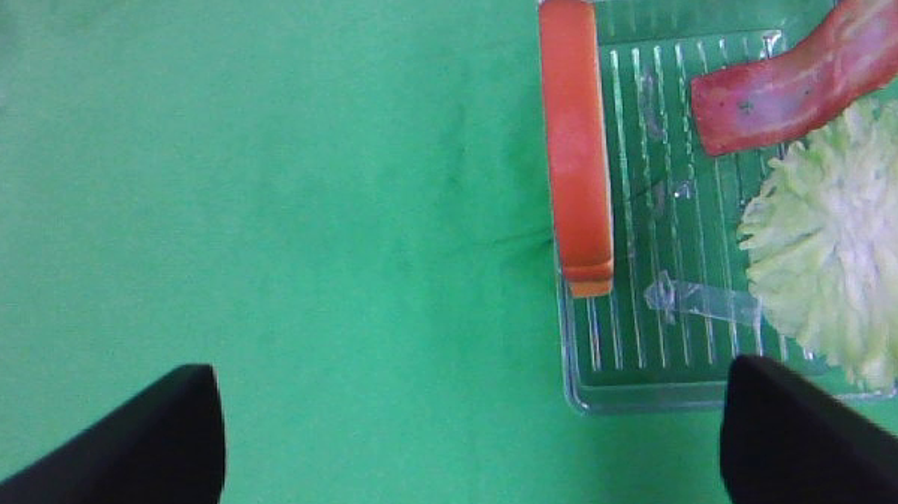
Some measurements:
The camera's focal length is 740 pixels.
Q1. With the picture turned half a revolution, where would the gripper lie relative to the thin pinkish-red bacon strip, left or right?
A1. right

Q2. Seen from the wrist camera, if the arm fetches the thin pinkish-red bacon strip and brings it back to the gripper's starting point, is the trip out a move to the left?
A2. no

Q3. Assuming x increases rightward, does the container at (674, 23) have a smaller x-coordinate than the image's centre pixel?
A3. no

